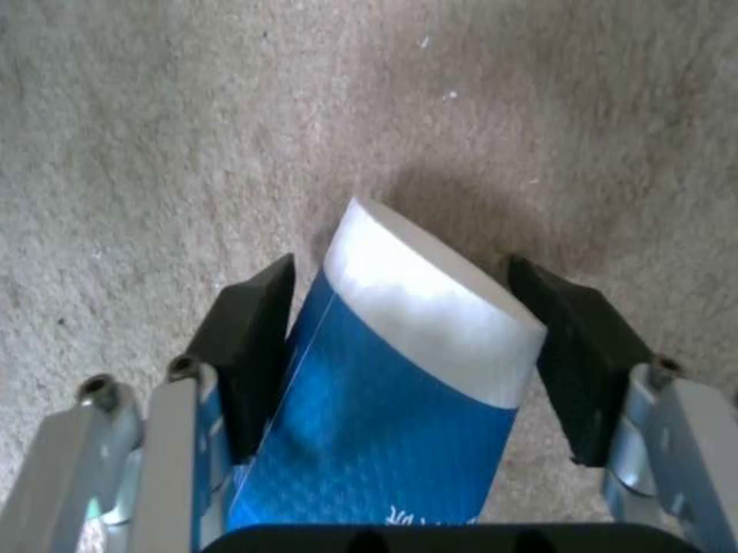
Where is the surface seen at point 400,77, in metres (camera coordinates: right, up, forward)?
(0.013, 0.058, 0.143)

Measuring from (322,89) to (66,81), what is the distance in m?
0.109

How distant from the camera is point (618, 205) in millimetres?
143

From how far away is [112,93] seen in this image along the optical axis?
0.156m

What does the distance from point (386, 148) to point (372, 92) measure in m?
0.017

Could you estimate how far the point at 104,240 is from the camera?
6.69 inches

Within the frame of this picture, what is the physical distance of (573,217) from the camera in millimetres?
146

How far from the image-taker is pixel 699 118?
0.439ft

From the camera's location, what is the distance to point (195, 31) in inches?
5.81

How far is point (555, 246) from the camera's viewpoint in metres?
0.148

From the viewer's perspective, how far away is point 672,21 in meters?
0.129

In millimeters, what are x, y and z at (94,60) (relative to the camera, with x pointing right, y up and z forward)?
(-113, 68, 154)

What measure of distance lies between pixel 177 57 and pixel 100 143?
0.153 feet

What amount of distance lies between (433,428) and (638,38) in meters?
0.128
